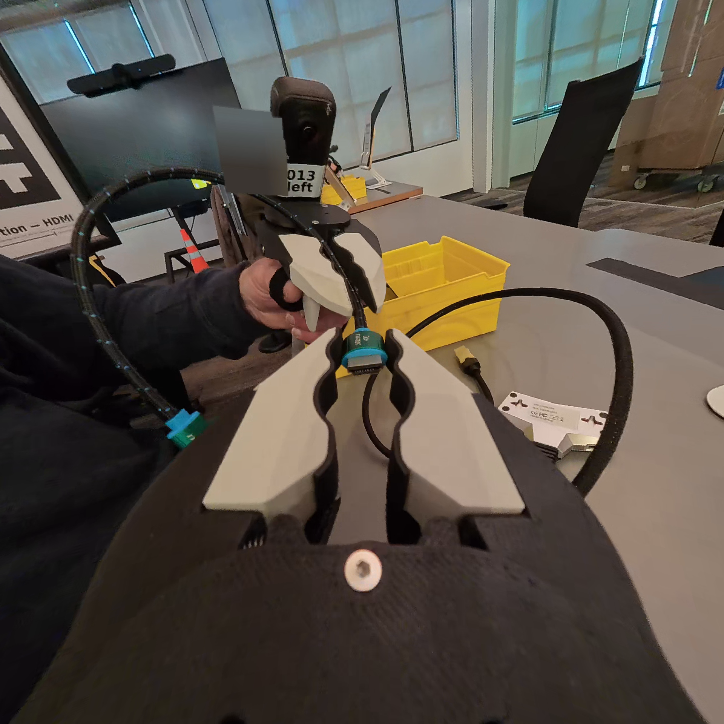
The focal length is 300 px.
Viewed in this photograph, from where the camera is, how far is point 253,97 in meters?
3.998

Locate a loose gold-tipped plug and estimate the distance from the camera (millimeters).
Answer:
[464,354], 408 millimeters

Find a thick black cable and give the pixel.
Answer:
(622, 362)

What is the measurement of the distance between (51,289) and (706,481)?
2.013ft

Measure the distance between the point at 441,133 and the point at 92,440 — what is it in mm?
5814

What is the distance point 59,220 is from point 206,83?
3.310 m

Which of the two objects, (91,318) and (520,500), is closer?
(520,500)

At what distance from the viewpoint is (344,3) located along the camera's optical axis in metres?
3.717

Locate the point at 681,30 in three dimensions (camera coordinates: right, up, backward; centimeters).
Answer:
(257.8, 266.9, -244.7)

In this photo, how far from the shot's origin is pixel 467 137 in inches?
183.97

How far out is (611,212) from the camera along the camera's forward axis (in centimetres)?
276.8

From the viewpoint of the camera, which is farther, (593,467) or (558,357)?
(558,357)

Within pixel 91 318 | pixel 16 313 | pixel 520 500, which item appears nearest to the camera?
pixel 520 500

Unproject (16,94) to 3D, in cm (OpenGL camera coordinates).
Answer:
(-54.6, 42.2, -48.0)

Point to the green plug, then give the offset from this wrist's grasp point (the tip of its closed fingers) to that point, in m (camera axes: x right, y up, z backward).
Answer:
(362, 350), offset (0.000, -0.010, 0.028)

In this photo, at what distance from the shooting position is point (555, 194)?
110.3 cm

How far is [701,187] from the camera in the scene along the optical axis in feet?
8.563

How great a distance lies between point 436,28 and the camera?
4010mm

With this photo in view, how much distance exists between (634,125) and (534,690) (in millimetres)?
4695

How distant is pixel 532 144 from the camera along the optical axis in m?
4.558
